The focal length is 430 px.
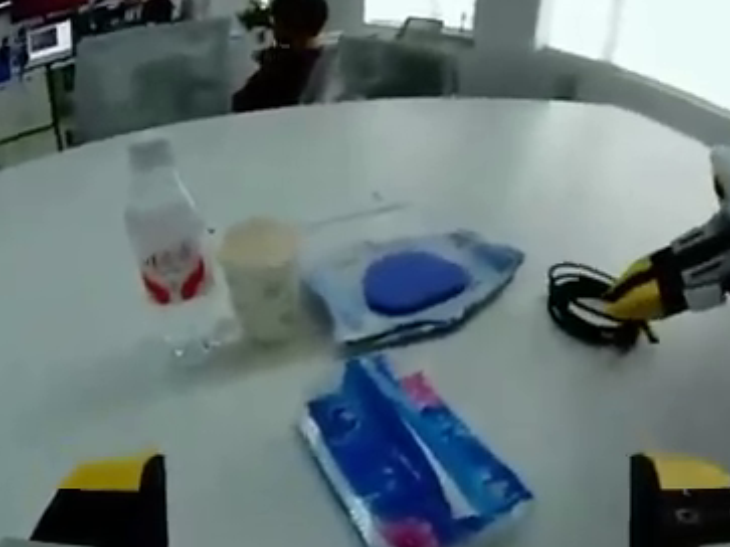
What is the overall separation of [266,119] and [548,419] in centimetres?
87.8

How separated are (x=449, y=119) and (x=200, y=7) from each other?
17.146 feet

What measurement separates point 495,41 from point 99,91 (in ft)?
9.93

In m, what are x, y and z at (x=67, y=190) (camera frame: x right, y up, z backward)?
(-0.556, 0.144, -0.641)

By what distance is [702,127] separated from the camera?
1.68 meters

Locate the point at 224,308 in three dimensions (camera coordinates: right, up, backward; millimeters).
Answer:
(-135, -34, -393)

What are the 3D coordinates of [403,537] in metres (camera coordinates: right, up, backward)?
(0.017, -0.150, -0.209)

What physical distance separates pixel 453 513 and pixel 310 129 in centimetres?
80.9

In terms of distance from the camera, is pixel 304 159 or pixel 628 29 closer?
pixel 304 159

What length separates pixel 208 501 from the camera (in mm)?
238

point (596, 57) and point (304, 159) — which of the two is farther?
point (596, 57)

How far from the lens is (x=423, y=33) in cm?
302.8

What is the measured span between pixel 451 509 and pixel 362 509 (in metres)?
0.06

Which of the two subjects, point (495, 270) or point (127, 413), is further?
point (495, 270)

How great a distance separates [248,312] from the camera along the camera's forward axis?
336 mm

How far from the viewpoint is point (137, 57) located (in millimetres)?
933

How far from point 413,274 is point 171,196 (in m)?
0.24

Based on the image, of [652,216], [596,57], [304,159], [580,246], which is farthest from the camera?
[596,57]

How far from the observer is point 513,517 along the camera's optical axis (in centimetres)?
21.1

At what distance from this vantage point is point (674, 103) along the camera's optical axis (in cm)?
180.5

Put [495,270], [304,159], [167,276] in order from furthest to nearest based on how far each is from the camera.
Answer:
[304,159] > [495,270] > [167,276]

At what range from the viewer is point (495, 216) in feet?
1.81

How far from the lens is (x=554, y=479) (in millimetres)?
246
